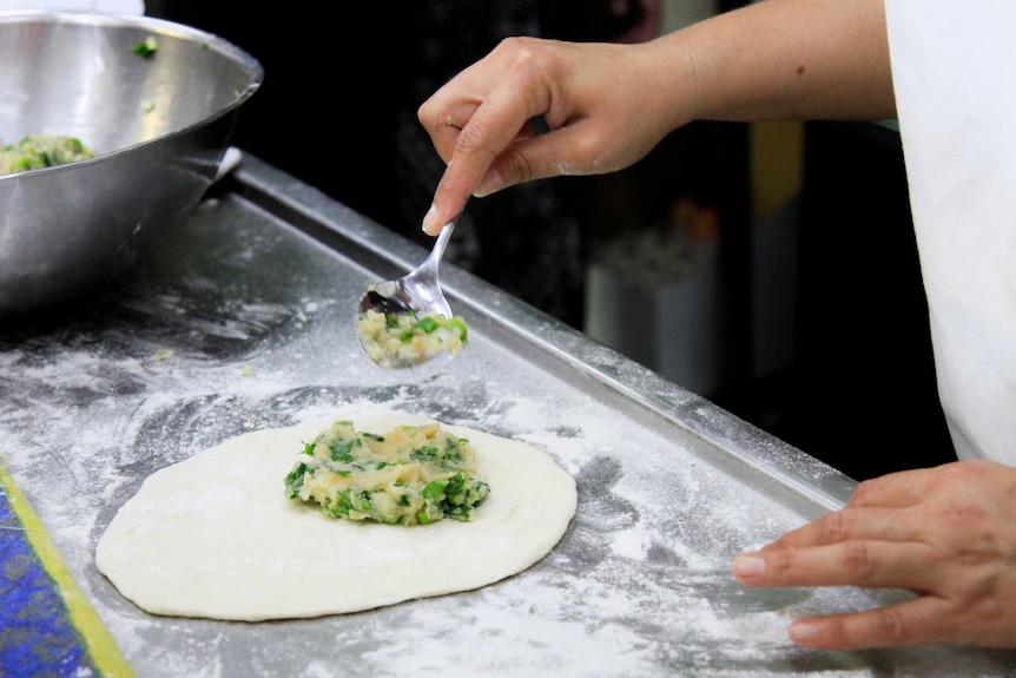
Physically, out of the filling on spoon at pixel [408, 337] and the raw dough at pixel [315, 553], the larger is the raw dough.
End to end, the filling on dough at pixel [389, 474] spans about eight centimetres.
